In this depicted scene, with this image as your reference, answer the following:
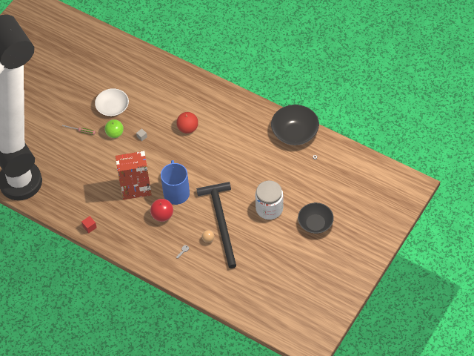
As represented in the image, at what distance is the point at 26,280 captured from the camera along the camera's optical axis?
16.476 feet

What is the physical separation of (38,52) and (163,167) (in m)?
0.749

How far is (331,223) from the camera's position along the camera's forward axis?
4240 millimetres

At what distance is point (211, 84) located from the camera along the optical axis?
4.595 m

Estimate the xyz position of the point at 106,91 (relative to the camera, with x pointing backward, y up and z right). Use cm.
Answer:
(-456.5, 29.5, -44.8)

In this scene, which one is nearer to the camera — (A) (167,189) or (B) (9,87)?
(B) (9,87)

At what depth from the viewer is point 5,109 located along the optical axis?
13.205ft

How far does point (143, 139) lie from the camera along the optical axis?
447.5 cm

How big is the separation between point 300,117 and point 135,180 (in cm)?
61.7

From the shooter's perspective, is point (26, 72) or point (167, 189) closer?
point (167, 189)

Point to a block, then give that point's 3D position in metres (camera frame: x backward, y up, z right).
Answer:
(89, 224), at (-4.265, -0.148, -0.473)

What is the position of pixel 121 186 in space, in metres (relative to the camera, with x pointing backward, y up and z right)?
(-4.282, -0.027, -0.370)

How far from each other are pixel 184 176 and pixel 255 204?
24.7cm

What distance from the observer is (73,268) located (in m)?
5.045

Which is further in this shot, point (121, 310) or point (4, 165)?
point (121, 310)

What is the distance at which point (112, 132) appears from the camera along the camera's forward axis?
4443 mm

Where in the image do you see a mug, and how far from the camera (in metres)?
(175, 183), 4.373 metres

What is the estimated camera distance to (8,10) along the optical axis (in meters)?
4.805

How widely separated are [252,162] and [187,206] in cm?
27.2
